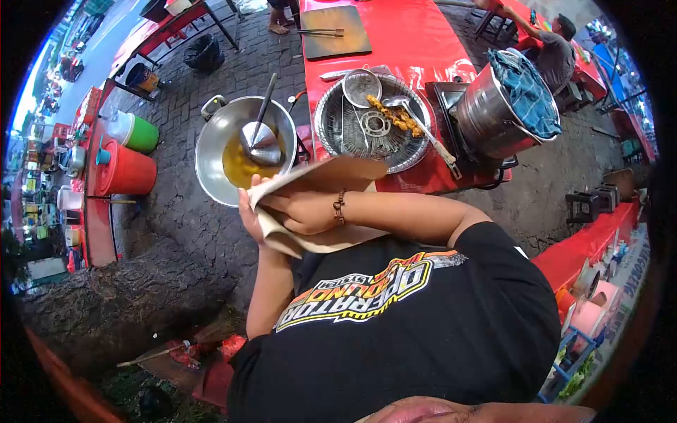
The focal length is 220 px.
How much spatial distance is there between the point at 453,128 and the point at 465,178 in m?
0.181

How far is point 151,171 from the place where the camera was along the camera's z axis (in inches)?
60.72

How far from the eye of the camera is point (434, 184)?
66.9 centimetres

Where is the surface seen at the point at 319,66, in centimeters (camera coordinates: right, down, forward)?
(-5.8, -56.5, 71.9)

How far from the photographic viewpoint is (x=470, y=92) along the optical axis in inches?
17.56

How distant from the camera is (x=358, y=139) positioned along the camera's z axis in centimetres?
68.8

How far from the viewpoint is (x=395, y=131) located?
0.658 meters

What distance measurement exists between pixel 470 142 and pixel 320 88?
561 millimetres

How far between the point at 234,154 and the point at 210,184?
182mm

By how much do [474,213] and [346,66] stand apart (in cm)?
73.3

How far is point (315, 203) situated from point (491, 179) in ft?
2.207

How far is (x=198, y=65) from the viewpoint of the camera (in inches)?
52.92

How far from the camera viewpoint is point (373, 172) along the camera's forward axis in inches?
18.34

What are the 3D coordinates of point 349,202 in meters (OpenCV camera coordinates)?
(0.026, -0.012, 0.367)

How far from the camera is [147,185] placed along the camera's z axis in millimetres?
1511

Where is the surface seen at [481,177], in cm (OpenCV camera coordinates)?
(52.8, -11.4, 64.1)

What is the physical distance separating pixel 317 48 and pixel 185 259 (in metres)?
1.663

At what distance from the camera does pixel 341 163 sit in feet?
1.456
